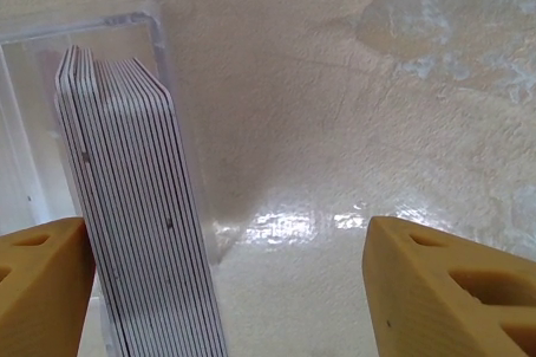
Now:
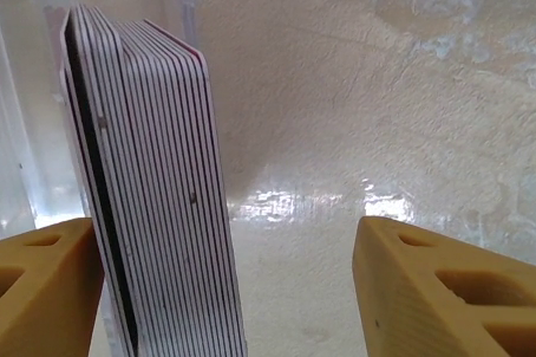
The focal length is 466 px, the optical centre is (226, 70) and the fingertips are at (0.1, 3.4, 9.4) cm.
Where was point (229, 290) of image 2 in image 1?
[207, 303]
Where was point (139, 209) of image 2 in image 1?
[122, 235]
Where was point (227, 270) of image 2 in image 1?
[204, 286]
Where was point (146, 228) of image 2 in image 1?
[130, 252]
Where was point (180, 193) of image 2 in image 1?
[157, 219]
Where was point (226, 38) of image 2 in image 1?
[216, 69]
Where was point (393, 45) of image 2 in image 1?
[376, 67]
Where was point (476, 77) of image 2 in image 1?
[459, 94]
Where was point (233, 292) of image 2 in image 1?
[211, 304]
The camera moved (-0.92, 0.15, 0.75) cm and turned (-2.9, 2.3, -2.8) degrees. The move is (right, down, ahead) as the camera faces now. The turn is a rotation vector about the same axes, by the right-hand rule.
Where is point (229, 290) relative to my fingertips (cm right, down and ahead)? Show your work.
Same point in image 1: (207, 303)
Lens distortion: small
With the camera's turn undone = (207, 303) rotated by (2.9, -2.3, 2.8) degrees = (178, 273)
Parallax in x = 178 - 229 = -51 px
Pixels from centre = 178 - 226 = -48 px
Depth = (focal length * move right - pixels from centre * move ahead) / parallax = (466 * (-0.92) - (-48) * 0.75) / (-51) = (-428.72 - (-36)) / (-51) = -392.72 / (-51) = 7.7 cm
Right of the camera = (x - centre x) * depth / focal length = (229 - 226) * 7.7 / 466 = 0.0 cm
Down from the camera = (y - centre y) * depth / focal length = (290 - 70) * 7.7 / 466 = 3.6 cm
Offset = (right, down, depth) - fingertips = (0.0, 3.6, 7.7) - (0.1, 3.4, 9.4) = (-0.1, 0.2, -1.7) cm
Between the fingers? yes
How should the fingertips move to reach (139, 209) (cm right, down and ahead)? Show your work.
Same point in image 1: (122, 235)
Lens distortion: small
With the camera's turn undone = (122, 235) rotated by (2.9, -2.3, 2.8) degrees = (97, 205)
Parallax in x = 97 - 139 = -42 px
Pixels from centre = 97 - 226 = -129 px
Depth = (focal length * move right - pixels from centre * move ahead) / parallax = (466 * (-0.92) - (-129) * 0.75) / (-42) = (-428.72 - (-96.75)) / (-42) = -331.97 / (-42) = 7.9 cm
Right of the camera = (x - centre x) * depth / focal length = (139 - 226) * 7.9 / 466 = -1.5 cm
Down from the camera = (y - centre y) * depth / focal length = (209 - 70) * 7.9 / 466 = 2.4 cm
Offset = (right, down, depth) - fingertips = (-1.5, 2.4, 7.9) - (0.1, 3.4, 9.4) = (-1.6, -1.0, -1.5) cm
Between the fingers? maybe
